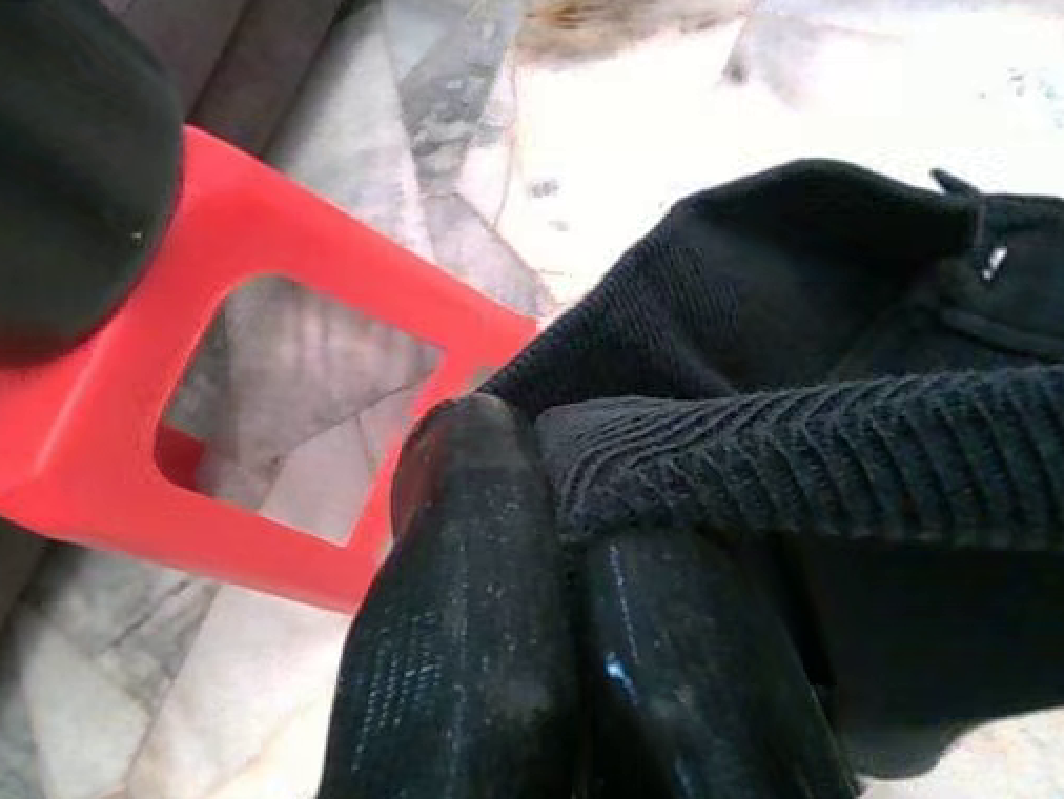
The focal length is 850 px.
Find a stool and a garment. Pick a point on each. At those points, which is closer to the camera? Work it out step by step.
Stool: pixel (59, 444), depth ≈ 48.9 cm
Garment: pixel (934, 524), depth ≈ 5.9 cm
Compare the depths: 5.9 < 48.9
Closer to the camera: garment
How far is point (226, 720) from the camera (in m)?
0.861
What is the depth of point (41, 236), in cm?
41.8
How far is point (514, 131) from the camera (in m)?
0.911
